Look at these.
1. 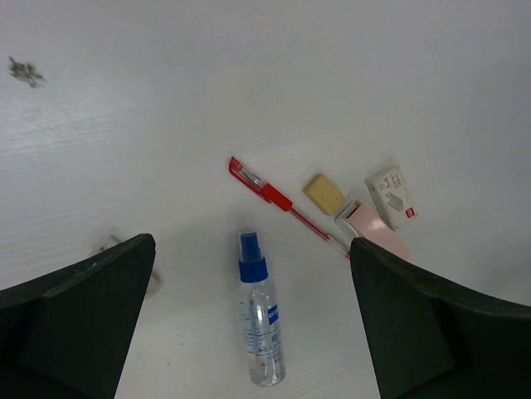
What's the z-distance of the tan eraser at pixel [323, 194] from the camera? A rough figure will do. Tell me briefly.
28 centimetres, roughly.

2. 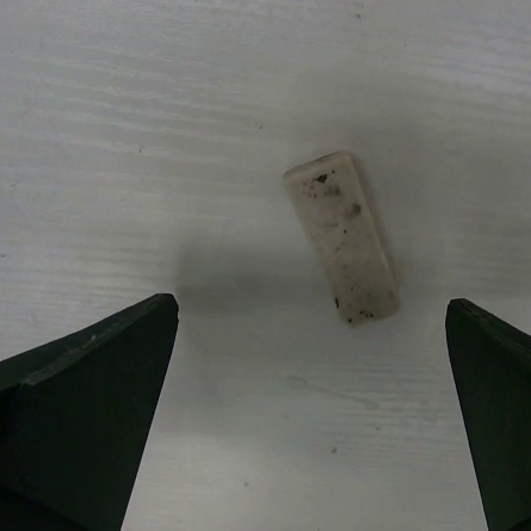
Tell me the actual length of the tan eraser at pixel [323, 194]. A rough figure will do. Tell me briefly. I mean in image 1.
Maybe 4 centimetres.

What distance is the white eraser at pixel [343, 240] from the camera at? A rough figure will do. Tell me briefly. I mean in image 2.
The depth is 14 centimetres.

